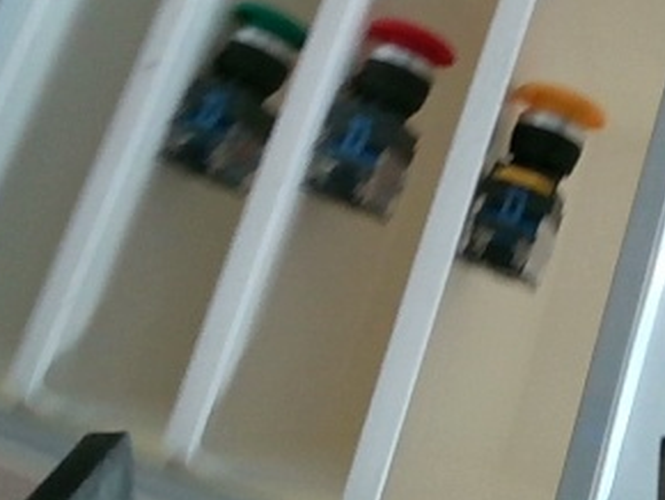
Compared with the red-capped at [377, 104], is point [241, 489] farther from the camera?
Nope.
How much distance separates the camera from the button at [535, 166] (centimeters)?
34.3cm.
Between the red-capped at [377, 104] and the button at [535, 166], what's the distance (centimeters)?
6.9cm.
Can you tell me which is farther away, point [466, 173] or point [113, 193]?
Point [113, 193].
